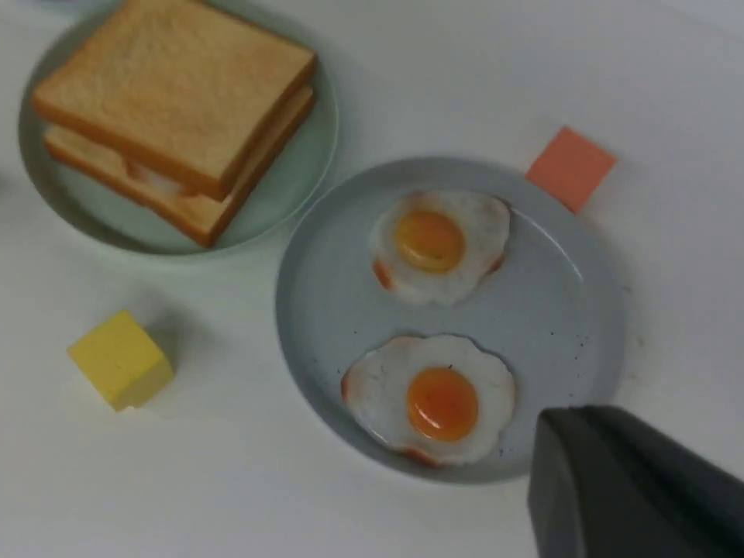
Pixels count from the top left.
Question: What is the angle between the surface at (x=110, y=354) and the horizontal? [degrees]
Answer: 1

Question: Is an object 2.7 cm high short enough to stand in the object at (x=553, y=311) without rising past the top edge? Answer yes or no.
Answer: no

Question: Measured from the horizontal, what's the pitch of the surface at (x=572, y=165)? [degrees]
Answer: 4

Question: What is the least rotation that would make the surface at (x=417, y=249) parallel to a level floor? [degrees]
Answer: 8

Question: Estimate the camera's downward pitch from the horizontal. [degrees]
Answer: 65

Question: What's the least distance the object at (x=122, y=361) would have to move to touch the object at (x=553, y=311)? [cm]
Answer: 5.8

